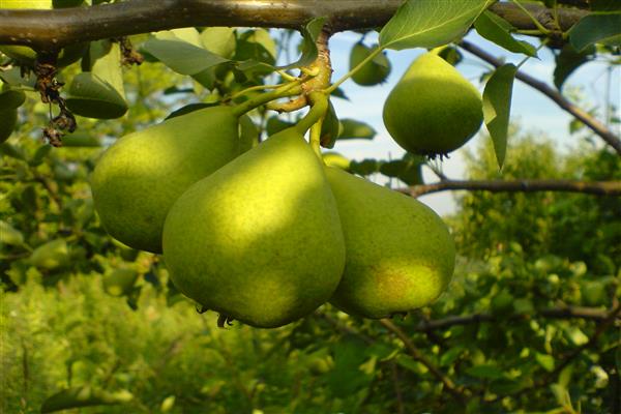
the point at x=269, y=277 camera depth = 17 in
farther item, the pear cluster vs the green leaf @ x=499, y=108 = the green leaf
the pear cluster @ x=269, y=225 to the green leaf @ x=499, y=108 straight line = 6 in
